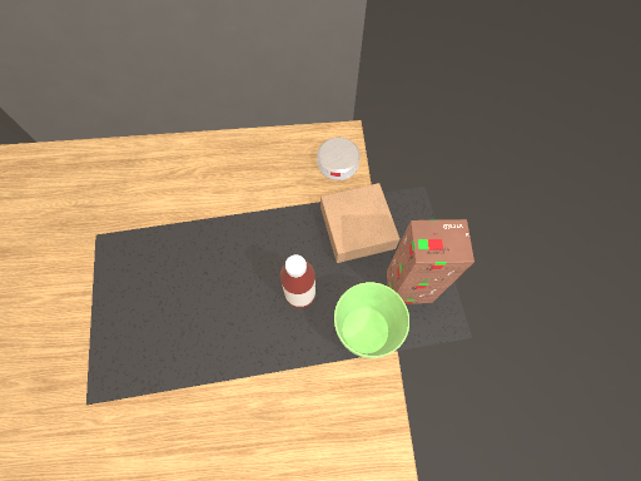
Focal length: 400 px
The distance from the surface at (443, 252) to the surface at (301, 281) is 20.8 centimeters.
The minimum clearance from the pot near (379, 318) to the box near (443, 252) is 0.8 centimeters.
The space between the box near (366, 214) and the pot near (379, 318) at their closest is 7.9 centimeters.
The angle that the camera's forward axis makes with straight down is 23 deg.
